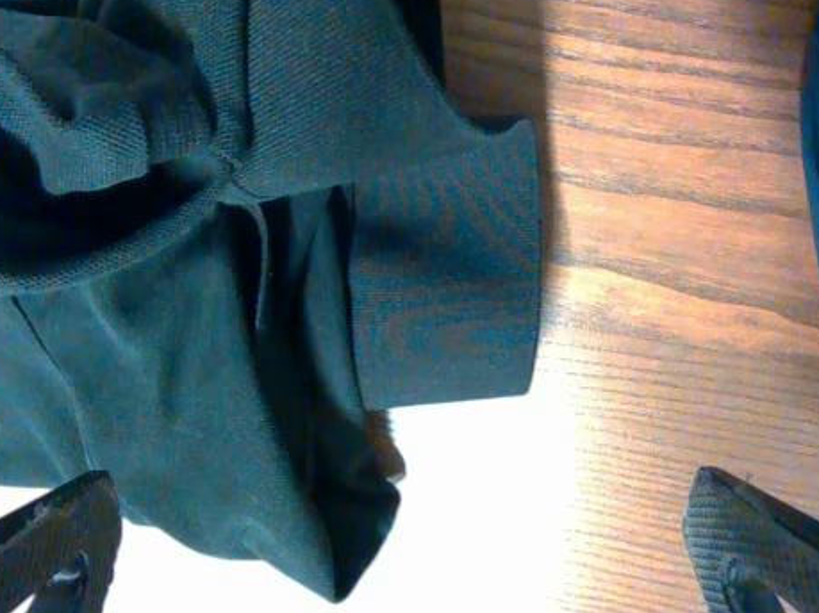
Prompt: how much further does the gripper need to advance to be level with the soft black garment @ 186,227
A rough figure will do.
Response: About 2 in.

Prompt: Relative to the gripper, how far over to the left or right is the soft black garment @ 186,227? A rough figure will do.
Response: Looks like 2 in left.

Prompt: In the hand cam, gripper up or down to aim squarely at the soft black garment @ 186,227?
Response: Shift up, then it points at the soft black garment @ 186,227.

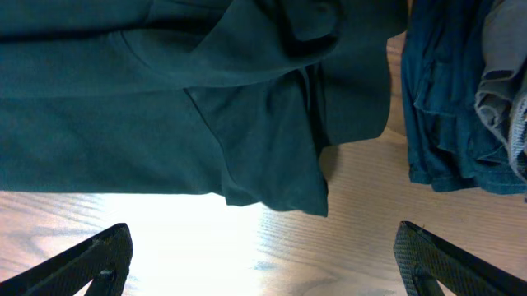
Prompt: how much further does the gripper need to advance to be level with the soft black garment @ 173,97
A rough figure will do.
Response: About 6 in.

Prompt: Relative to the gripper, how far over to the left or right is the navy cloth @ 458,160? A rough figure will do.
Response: Looks like 7 in right.

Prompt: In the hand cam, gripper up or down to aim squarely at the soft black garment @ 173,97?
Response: Shift up, then it points at the soft black garment @ 173,97.

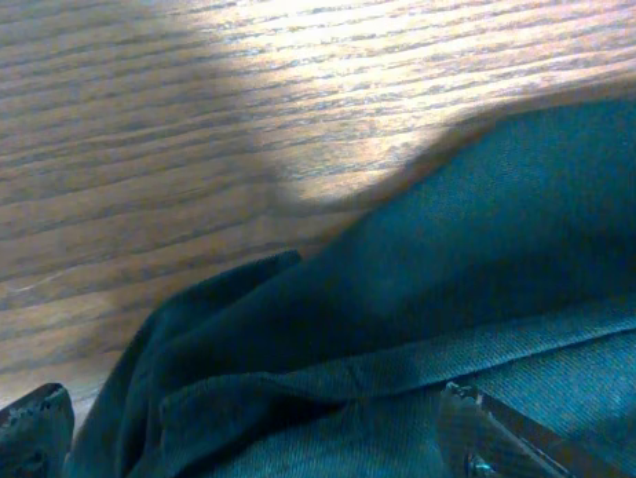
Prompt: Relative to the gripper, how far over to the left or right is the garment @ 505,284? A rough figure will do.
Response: Looks like 3 in right.

